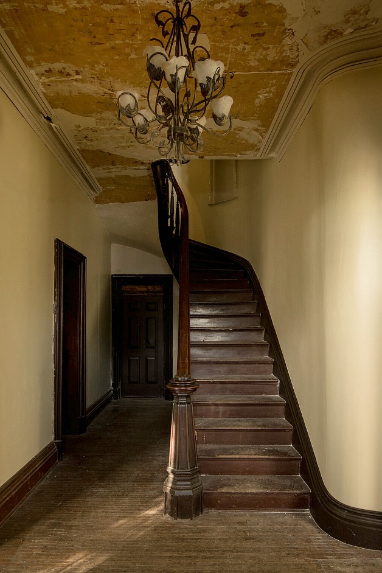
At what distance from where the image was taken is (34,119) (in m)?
3.33

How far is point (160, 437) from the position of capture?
4720 millimetres

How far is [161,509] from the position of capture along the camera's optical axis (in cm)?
296

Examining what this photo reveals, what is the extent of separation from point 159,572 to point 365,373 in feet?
4.93

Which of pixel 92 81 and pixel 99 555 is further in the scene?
pixel 92 81

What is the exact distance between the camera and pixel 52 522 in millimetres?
2789

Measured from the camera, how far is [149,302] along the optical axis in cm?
719

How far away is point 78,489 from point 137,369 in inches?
149

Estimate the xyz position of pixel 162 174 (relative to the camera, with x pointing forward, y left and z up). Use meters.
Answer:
(5.21, 0.34, 1.33)

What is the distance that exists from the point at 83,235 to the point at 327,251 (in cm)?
317

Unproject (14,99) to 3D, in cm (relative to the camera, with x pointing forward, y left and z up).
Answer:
(295, 118, 126)

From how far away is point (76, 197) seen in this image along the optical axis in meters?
4.83

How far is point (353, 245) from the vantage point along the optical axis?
100 inches

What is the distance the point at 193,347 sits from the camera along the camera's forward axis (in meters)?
4.33

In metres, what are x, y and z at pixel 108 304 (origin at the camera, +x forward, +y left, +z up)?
(6.85, 1.27, -0.28)

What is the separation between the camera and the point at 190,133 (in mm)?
2481

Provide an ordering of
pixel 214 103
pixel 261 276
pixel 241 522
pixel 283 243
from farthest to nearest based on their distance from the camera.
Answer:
pixel 261 276 → pixel 283 243 → pixel 241 522 → pixel 214 103

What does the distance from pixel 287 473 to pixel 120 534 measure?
127 cm

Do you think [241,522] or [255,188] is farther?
[255,188]

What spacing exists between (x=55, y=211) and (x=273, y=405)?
2.56 meters

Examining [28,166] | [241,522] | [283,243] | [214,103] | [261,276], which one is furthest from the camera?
[261,276]

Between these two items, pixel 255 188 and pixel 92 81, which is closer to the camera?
pixel 92 81

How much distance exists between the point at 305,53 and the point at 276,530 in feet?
9.43
